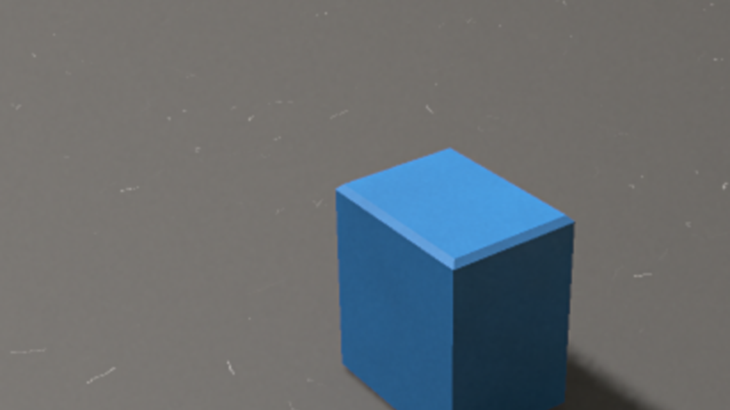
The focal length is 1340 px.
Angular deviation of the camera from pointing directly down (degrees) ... 61
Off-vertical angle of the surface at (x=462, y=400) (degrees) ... 0
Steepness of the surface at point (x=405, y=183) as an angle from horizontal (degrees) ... 0
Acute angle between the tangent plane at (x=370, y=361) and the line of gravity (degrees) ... 0
